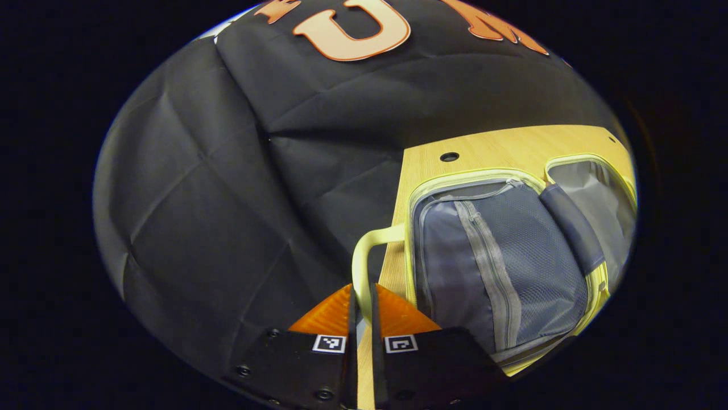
### Between pixel [258, 250] and pixel [271, 189], which is further from where the shot was taken?
Pixel [271, 189]

### Looking at this photo, what's the depth of pixel [255, 127] in millimetres?
~450 mm

### How far into the scene is pixel [276, 159], counting from the camera in millimetres?
~523 mm

### Which is closer to where the photo was taken from, pixel [245, 95] or pixel [346, 300]?
Pixel [346, 300]

### I'm wondering how far pixel [258, 250] is from pixel [255, 127]. [millimetres]
~421 mm

### From pixel [245, 95], how far is pixel [213, 250] in millimetres?
~548 mm

